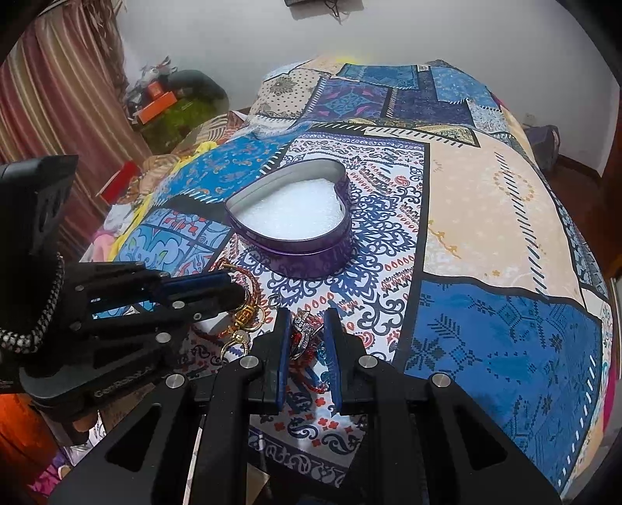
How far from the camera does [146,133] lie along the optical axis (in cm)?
135.2

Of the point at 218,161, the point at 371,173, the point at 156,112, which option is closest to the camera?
the point at 371,173

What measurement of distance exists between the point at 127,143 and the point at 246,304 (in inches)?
78.36

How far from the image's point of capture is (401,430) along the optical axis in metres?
0.047

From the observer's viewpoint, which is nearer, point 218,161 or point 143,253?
point 143,253

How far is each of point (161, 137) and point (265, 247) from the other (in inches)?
71.28

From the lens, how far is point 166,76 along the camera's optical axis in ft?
3.582

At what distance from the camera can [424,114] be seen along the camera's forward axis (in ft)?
1.402

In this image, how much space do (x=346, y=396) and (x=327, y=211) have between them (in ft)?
0.426

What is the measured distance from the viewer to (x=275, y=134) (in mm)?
464

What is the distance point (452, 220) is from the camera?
16.8 centimetres

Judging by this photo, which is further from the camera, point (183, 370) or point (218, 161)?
point (218, 161)

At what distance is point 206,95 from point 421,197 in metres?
1.835

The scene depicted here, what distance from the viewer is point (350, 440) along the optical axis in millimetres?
76

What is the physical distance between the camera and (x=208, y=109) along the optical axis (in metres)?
1.479

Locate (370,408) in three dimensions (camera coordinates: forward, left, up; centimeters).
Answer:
(6.3, -2.1, -4.8)

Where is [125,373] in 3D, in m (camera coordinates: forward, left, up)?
(0.068, 0.071, -0.047)

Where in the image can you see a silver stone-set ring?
(305, 330)
